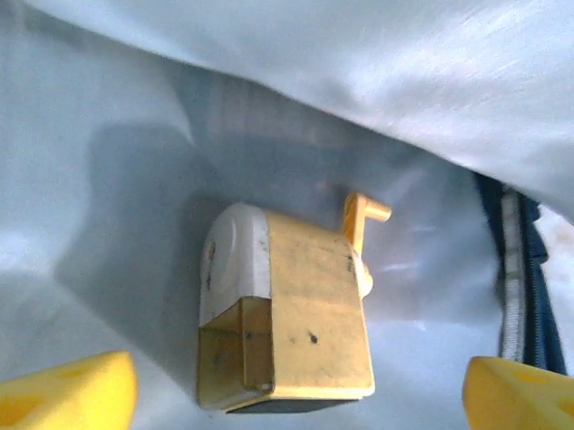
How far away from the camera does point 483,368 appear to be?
84 mm

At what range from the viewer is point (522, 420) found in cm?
6.9

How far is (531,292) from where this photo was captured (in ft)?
0.73

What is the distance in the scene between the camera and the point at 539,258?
0.765ft

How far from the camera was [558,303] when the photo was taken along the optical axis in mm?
326

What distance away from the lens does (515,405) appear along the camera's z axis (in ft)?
0.23

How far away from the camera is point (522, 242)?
232mm

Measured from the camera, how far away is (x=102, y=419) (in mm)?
79

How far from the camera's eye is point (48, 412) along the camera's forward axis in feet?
0.21
